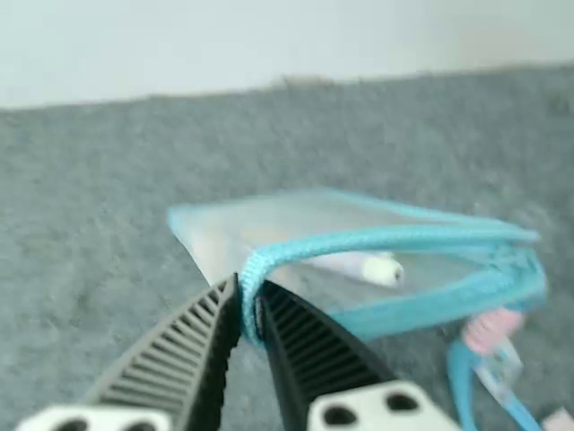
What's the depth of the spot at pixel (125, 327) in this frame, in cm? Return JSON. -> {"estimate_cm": 27.0}
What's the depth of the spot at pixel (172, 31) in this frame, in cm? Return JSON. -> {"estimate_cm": 42.2}
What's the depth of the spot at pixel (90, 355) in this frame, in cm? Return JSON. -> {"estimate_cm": 25.7}
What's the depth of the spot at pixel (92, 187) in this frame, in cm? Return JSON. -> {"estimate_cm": 36.5}
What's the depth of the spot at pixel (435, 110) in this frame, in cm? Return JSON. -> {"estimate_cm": 43.0}
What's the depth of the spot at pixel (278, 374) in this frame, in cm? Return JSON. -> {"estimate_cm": 9.6}
